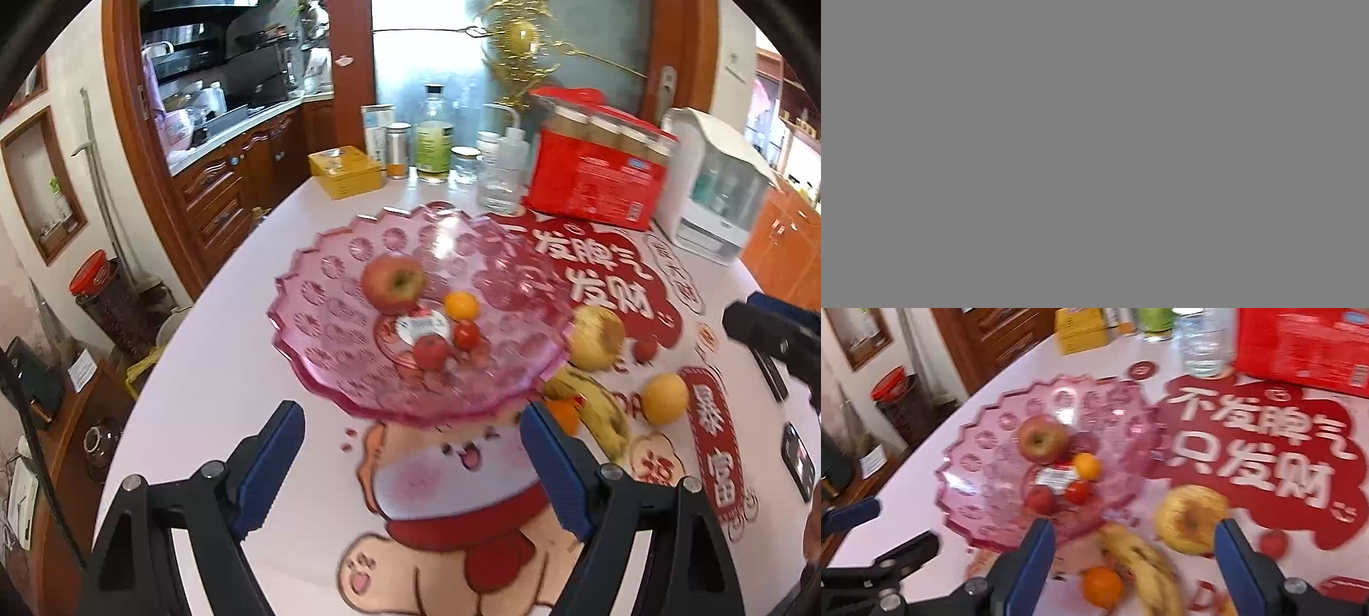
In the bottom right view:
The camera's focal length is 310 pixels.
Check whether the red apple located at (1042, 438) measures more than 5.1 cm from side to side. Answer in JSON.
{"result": true}
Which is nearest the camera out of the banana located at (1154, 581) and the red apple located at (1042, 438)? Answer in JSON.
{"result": "banana"}
